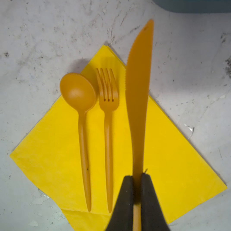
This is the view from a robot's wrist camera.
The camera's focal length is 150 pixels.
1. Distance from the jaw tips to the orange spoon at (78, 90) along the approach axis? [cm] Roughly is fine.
Roughly 8 cm.
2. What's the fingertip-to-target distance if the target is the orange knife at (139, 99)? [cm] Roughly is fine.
Close to 5 cm.
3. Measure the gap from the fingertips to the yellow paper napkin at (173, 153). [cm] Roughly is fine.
9 cm from the fingertips.
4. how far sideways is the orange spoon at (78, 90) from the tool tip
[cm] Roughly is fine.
6 cm left, more or less.
